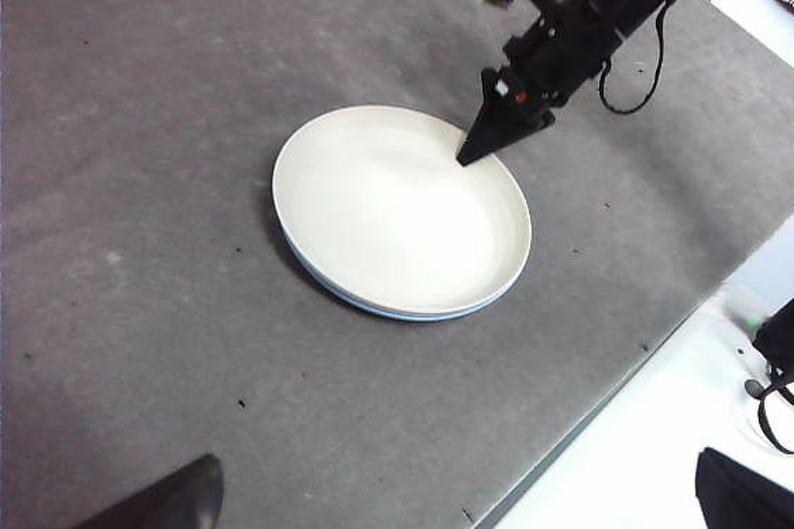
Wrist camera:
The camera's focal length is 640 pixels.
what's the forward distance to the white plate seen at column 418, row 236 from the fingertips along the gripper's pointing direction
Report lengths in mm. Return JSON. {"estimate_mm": 402}
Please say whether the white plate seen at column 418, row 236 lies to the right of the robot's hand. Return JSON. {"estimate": false}
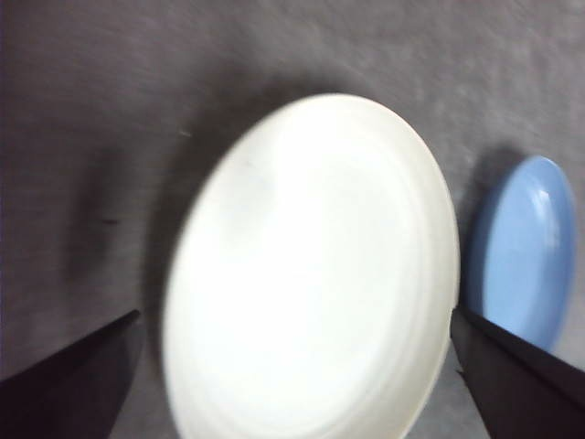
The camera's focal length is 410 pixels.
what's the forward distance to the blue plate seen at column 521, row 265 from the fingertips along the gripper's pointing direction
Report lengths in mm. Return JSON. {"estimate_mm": 252}
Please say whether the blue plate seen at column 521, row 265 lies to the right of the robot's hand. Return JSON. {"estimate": true}
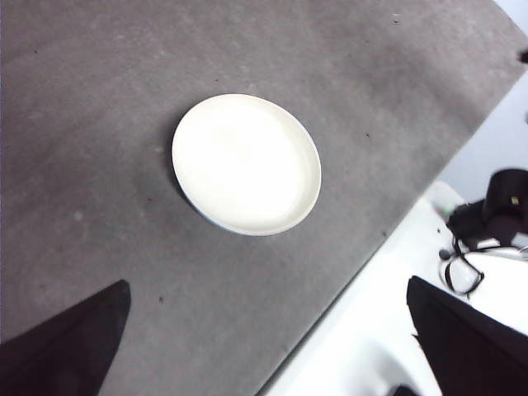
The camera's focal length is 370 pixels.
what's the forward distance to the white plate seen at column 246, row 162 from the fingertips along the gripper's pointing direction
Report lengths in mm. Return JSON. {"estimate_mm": 391}
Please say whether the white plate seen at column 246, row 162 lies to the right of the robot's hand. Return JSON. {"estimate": false}
